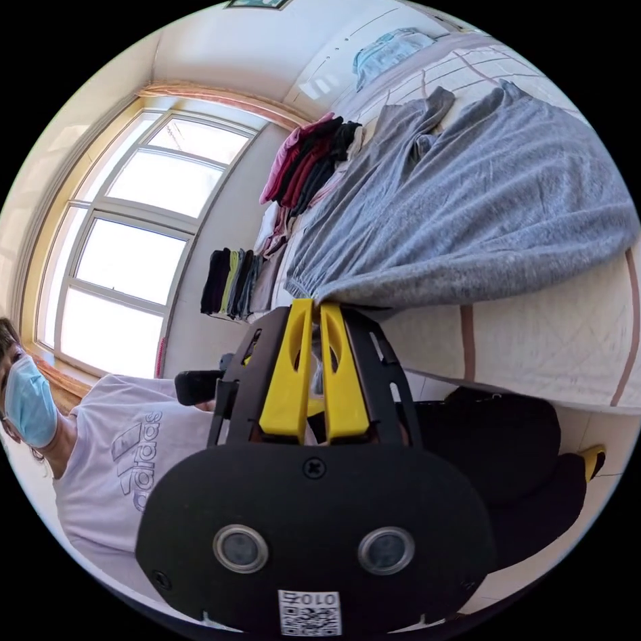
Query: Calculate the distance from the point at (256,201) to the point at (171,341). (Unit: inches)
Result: 61.7 in.
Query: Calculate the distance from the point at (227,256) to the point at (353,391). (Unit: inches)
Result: 51.7 in.
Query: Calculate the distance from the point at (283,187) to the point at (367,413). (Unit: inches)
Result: 32.4 in.
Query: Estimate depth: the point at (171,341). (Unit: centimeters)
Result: 135.7 cm.
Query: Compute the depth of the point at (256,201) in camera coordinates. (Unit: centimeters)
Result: 165.4 cm.
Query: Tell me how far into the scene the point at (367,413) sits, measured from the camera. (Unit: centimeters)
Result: 6.4 cm.
